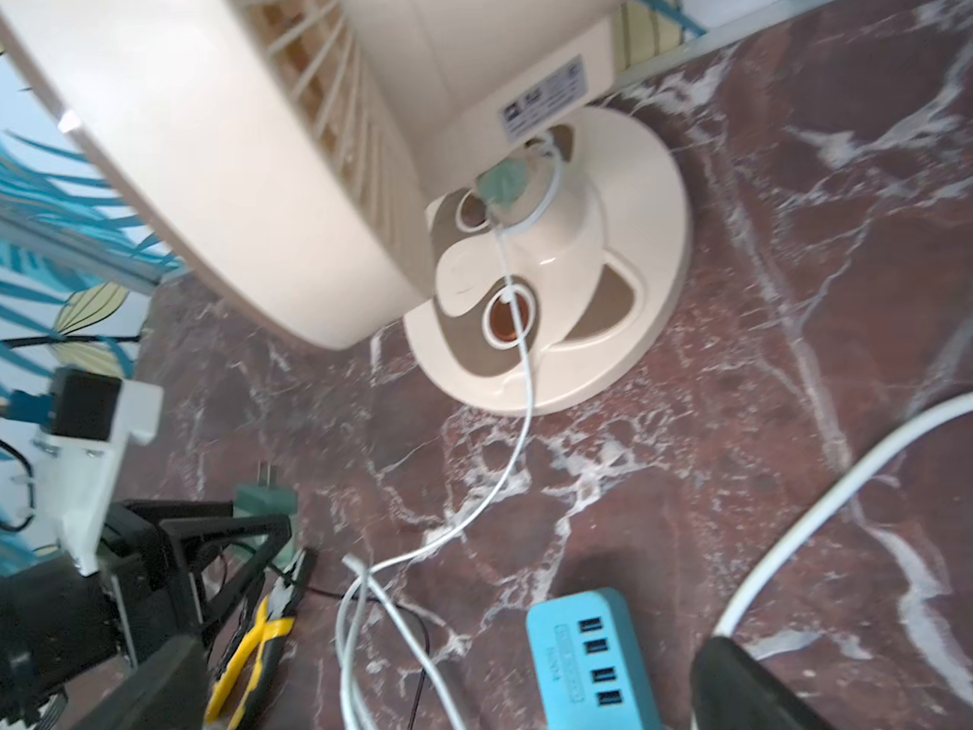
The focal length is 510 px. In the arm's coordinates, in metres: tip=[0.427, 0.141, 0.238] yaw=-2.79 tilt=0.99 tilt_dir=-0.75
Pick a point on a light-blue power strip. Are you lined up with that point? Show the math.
Light-blue power strip: pixel (596, 680)
Spot straight below the gripper: (690, 619)
Error right in the image ≈ -0.044 m
Error up in the image ≈ -0.027 m
Image right, in the arm's axes = (cos(yaw), sin(yaw)) = (cos(-2.79), sin(-2.79)) = (-0.939, -0.344)
Image up, in the arm's axes = (-sin(yaw), cos(yaw)) = (0.344, -0.939)
Move = error right × image right + error up × image up = -0.044 × (-0.939, -0.344) + (-0.027) × (0.344, -0.939) = (0.032, 0.040) m
Goal = tip + move = (0.427, 0.141) + (0.032, 0.040) = (0.459, 0.181) m
Length of the move = √(0.032² + 0.040²) = 0.051 m
Lined up (within 0.02 m)? 0.051 ≥ 0.02, so no
